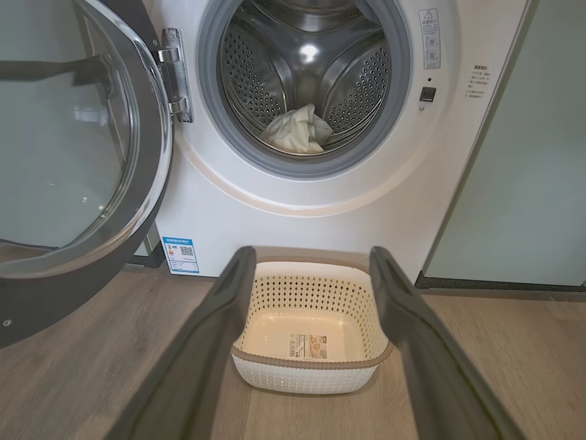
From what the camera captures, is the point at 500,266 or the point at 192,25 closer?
the point at 192,25

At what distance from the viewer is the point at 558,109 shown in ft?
1.43

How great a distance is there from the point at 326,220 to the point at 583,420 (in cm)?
64.1

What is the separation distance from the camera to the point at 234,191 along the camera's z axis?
60.3 cm

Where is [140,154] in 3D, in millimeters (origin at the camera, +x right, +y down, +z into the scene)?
(-201, -85, 404)

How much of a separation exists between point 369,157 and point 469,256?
13.34 inches

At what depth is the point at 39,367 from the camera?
0.61 m

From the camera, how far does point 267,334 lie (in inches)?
25.98

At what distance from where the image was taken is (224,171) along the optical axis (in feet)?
1.92

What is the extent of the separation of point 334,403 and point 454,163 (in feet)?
1.61

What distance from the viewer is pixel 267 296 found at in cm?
68.3

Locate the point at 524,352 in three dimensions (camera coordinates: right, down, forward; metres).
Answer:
(0.527, 0.304, 0.634)

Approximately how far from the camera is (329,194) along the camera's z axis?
1.954ft

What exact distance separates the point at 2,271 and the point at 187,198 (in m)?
0.39

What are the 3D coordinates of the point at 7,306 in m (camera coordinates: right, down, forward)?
(-0.250, 0.076, 0.268)

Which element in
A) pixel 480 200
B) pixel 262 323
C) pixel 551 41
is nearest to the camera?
pixel 551 41

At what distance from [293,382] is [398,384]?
235 mm

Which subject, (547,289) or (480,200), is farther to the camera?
(547,289)

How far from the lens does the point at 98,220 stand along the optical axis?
0.41 meters

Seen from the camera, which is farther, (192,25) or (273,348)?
(273,348)

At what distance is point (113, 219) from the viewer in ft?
1.30

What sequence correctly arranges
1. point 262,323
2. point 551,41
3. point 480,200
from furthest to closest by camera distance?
point 262,323 > point 480,200 > point 551,41

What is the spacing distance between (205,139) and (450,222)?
507mm
